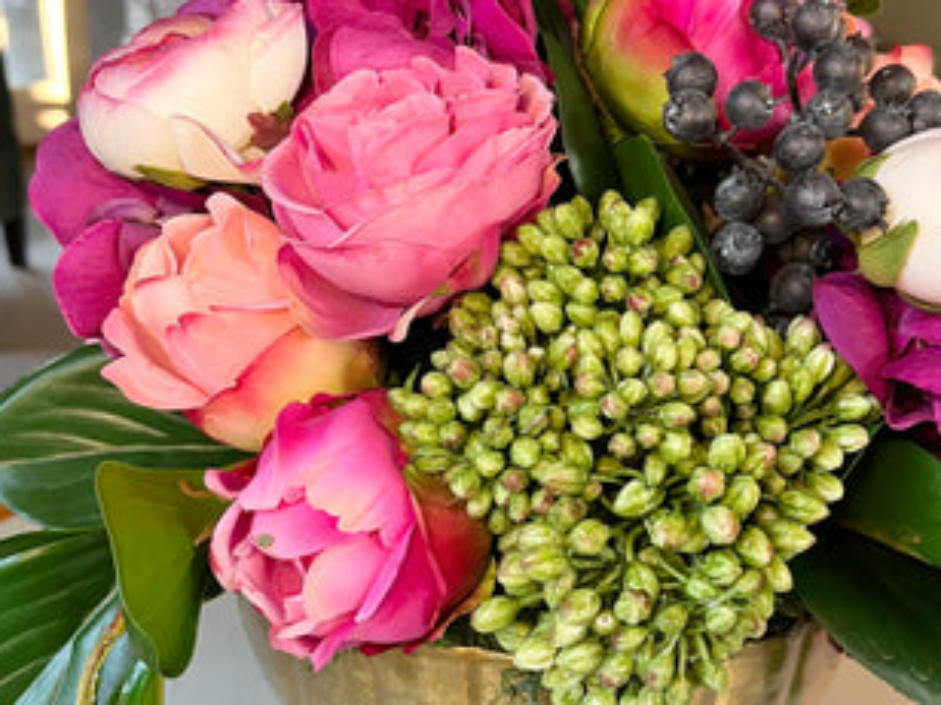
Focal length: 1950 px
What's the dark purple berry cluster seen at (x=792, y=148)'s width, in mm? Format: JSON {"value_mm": 91}
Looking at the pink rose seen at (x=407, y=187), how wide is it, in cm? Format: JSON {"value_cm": 8.8}
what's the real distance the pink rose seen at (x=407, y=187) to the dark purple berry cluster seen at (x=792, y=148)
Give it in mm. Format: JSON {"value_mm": 110}
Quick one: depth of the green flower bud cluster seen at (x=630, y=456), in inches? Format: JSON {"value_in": 21.9}
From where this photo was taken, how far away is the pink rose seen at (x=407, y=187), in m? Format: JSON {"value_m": 0.528}
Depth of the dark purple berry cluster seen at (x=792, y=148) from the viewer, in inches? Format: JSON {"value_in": 21.6}
